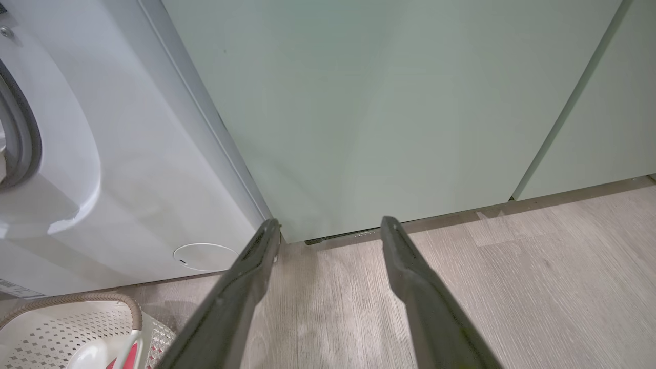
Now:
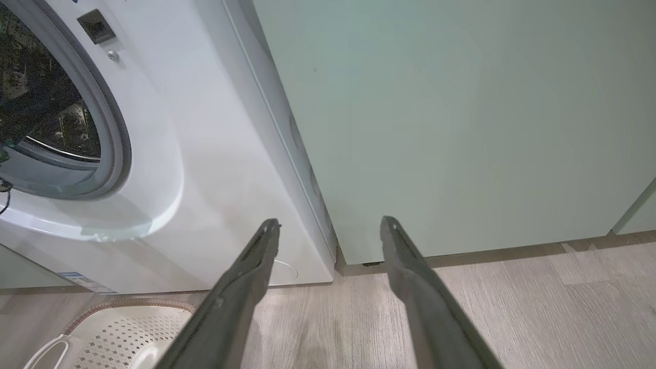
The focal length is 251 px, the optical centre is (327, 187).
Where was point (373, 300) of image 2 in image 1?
[315, 275]
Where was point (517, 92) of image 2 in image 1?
[418, 77]
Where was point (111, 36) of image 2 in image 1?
[2, 11]
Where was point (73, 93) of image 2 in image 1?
out of view
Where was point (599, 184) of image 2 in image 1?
[497, 158]
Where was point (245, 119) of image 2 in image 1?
[160, 101]
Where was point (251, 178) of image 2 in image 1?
[175, 162]
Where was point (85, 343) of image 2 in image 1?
[10, 349]
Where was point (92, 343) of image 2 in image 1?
[19, 349]
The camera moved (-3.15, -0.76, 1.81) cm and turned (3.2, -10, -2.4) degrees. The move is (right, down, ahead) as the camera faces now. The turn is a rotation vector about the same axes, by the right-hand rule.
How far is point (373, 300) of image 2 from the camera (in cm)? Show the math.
Match in image 1: (315, 275)
Lens distortion: small
Corrected for the turn = (315, 275) rotated by (-3.2, 10, 2.4) degrees = (355, 292)
Shift in x = 355 - 373 = -18 px
Pixels from centre = 355 - 327 = 28 px
Depth = (focal length · move right - pixels from centre · move ahead) / shift = (251 · (-3.15) - 28 · 1.81) / (-18) = (-790.65 - 50.68) / (-18) = -841.33 / (-18) = 46.7 cm
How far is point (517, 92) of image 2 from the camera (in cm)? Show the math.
Match in image 1: (418, 77)
Lens distortion: too large to triangulate
Estimated depth ≈ 21.5 cm
